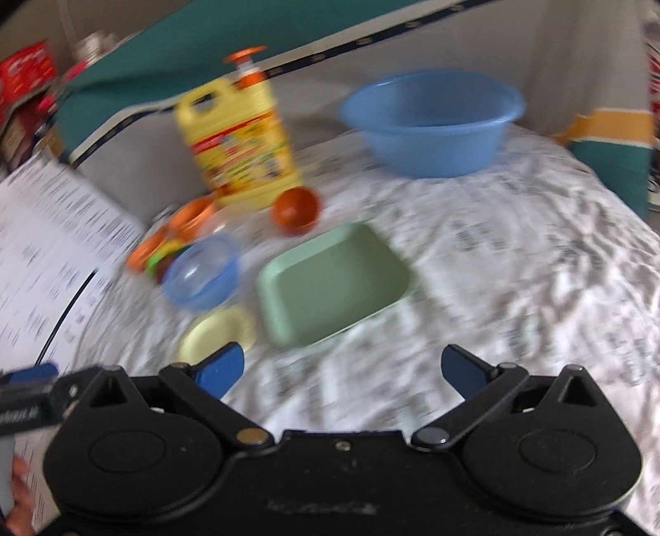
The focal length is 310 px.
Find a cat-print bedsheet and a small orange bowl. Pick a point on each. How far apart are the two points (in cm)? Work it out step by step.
Cat-print bedsheet: pixel (532, 265), depth ≈ 25.0 cm
Small orange bowl: pixel (296, 209), depth ≈ 40.5 cm
Offset across the image ≈ 25.3 cm
Depth offset = 40.5 - 25.0 = 15.5 cm
Total distance = √(offset across the image² + depth offset²) = √(25.3² + 15.5²) = 29.7 cm
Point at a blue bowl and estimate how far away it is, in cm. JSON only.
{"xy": [420, 105], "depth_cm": 49.4}
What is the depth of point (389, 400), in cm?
20.8
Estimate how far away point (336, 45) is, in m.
0.439
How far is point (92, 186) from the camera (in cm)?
61.3
